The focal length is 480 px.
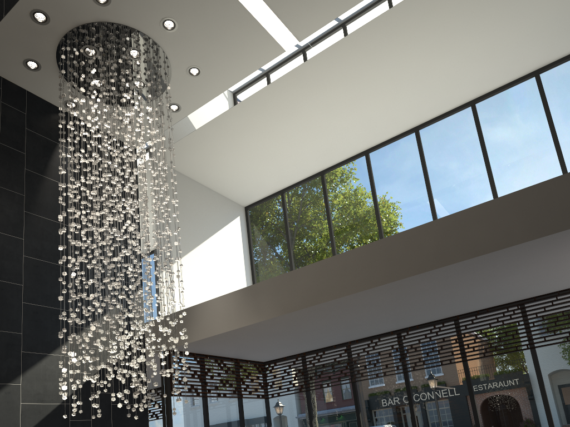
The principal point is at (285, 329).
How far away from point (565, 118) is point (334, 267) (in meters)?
3.94

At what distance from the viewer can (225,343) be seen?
6.83 metres

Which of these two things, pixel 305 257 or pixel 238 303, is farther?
pixel 305 257

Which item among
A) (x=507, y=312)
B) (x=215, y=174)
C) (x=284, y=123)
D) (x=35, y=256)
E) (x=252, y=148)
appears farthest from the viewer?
(x=215, y=174)

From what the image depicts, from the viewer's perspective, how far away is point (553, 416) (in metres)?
6.00

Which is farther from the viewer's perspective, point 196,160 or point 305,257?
point 305,257

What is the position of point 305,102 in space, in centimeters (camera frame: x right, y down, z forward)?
(29, -319, 676)

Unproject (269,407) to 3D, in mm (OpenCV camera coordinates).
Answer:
(-270, 1399, 8475)

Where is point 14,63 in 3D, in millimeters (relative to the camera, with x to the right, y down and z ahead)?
(-3134, -3084, 5567)

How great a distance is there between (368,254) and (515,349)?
8.79 ft

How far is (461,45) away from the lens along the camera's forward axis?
608 cm

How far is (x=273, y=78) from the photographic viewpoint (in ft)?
20.5

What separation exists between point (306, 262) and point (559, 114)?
13.9 feet

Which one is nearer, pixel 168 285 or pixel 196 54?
pixel 168 285

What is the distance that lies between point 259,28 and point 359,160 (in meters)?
3.10

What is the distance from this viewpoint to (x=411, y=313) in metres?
6.34

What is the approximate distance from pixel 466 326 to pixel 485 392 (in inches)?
37.0

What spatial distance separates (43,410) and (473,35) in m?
6.75

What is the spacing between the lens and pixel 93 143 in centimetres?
538

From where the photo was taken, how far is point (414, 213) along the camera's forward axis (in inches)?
292

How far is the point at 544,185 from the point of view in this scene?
14.0ft

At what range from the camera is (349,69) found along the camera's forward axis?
6.26m

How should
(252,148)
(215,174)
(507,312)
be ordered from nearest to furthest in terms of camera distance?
(507,312) → (252,148) → (215,174)
